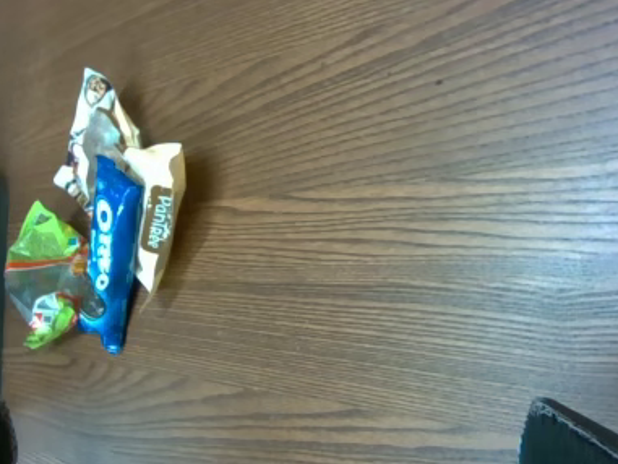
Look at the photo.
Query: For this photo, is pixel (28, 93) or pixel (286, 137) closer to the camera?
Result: Pixel (286, 137).
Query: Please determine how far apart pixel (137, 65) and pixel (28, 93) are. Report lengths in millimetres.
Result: 222 millimeters.
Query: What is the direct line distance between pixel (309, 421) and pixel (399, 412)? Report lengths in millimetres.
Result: 77 millimeters.
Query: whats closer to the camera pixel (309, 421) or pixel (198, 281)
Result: Pixel (309, 421).
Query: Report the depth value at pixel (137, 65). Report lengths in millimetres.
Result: 547 millimeters.
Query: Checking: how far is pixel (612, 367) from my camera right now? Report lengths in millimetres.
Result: 308 millimeters.
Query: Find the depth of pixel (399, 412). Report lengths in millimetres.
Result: 371 millimeters.
